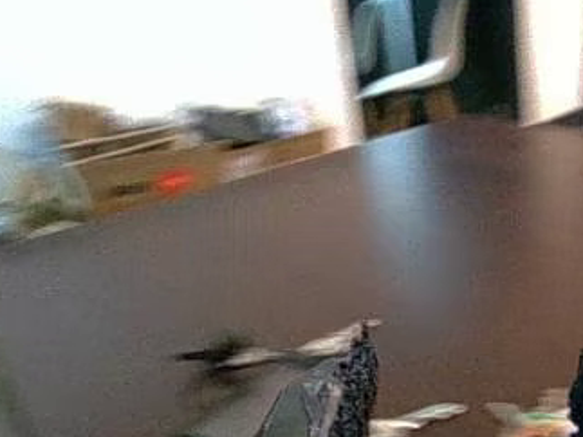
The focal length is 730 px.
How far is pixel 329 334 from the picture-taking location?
0.471 meters

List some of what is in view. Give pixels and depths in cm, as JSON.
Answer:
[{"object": "loose keys", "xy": [396, 430], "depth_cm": 35.7}]

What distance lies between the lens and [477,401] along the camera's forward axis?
36.8 cm

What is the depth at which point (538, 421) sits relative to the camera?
0.340 metres

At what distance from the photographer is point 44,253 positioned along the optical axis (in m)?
0.819

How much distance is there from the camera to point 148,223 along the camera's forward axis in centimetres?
85.4

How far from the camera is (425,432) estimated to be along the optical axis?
35.4cm
